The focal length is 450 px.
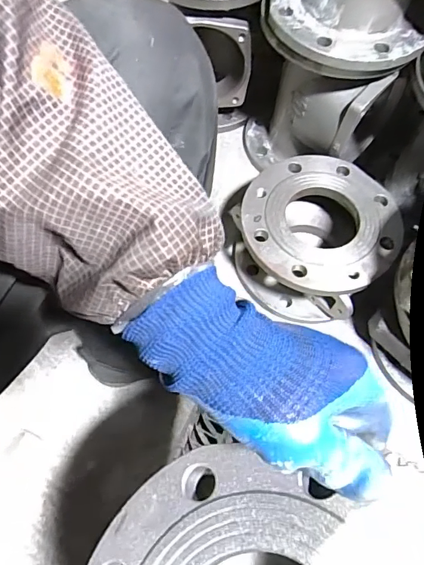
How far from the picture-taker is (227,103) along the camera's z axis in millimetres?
748

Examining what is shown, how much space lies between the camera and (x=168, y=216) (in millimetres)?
180

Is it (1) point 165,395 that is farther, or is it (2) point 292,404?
(1) point 165,395

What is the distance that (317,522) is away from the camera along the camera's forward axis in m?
0.222

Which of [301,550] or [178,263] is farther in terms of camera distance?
[301,550]

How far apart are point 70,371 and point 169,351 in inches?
18.57

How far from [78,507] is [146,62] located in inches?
20.38

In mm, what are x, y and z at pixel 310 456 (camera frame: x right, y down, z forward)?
(41, 73, 189)

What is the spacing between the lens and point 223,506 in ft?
0.798

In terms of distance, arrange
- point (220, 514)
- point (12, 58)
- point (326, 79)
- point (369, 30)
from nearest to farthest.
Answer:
point (12, 58) < point (220, 514) < point (369, 30) < point (326, 79)

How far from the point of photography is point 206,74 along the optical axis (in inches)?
10.20

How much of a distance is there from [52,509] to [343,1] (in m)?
0.682

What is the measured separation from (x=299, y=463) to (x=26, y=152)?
173mm

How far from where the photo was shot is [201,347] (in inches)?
7.58

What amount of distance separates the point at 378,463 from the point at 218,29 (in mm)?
611

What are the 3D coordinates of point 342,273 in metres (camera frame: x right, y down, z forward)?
(0.163, -0.012, 0.564)

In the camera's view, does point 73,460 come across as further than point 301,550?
Yes

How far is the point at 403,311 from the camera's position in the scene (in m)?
0.498

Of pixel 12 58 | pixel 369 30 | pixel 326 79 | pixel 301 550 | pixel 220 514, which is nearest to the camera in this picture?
pixel 12 58

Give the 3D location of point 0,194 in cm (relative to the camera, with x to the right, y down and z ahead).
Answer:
(-8.7, -3.6, 18.5)

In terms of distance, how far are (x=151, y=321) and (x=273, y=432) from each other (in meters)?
0.070

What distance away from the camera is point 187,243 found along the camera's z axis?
0.185 metres

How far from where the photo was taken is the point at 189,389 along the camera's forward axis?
0.200 meters
